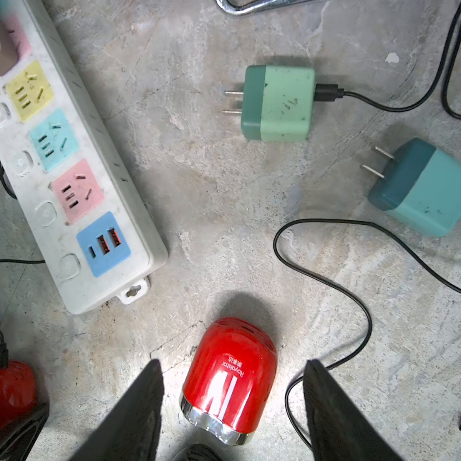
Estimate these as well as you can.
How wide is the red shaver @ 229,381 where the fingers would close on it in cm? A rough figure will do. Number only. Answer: 5
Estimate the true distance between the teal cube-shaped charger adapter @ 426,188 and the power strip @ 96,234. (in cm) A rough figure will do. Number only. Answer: 22
